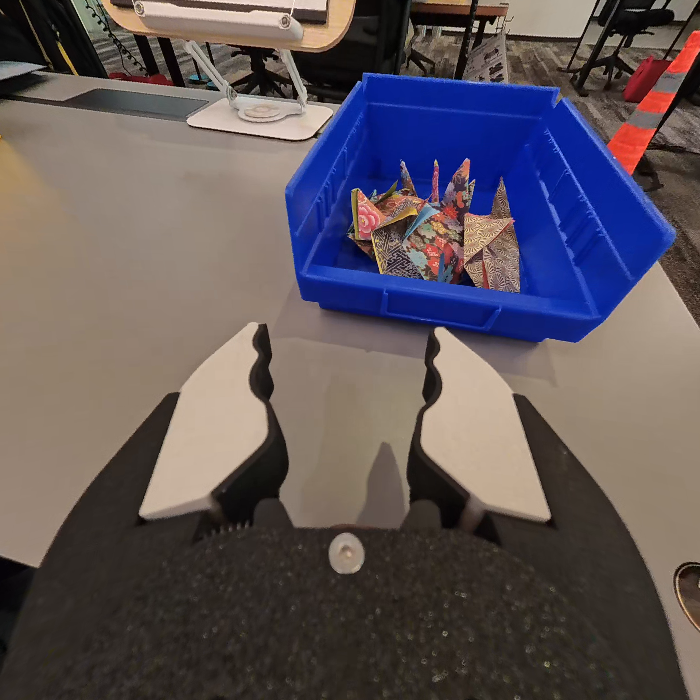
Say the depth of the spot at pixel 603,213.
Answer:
20.5 cm
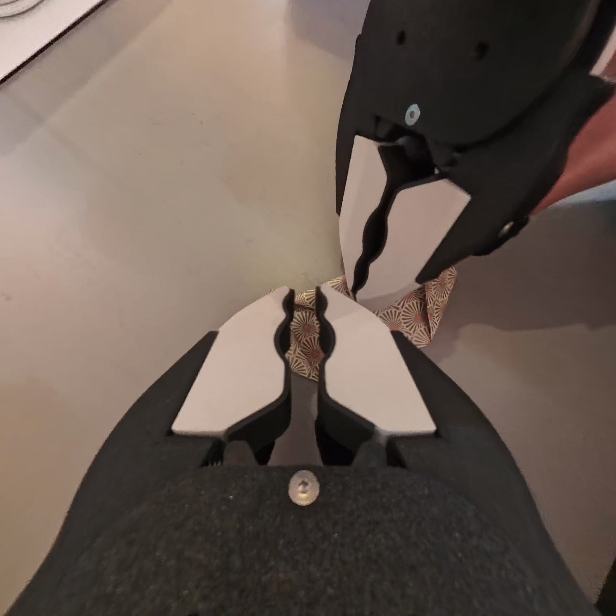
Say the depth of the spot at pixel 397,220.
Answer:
11.2 cm
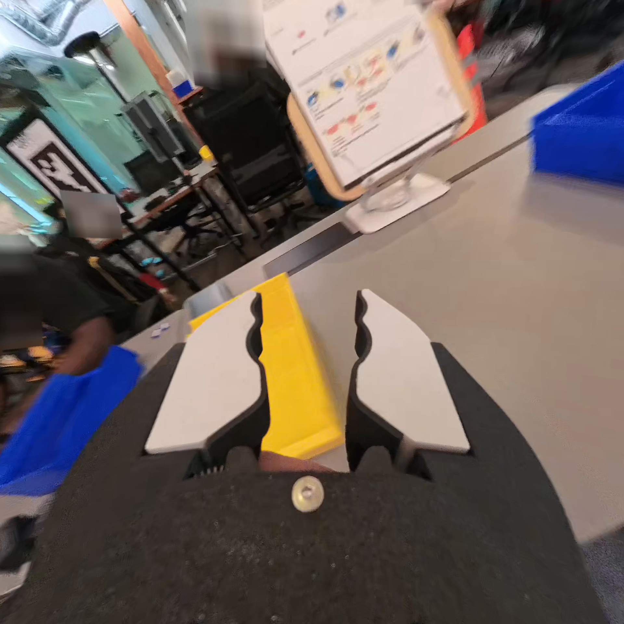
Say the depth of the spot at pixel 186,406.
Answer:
6.9 cm
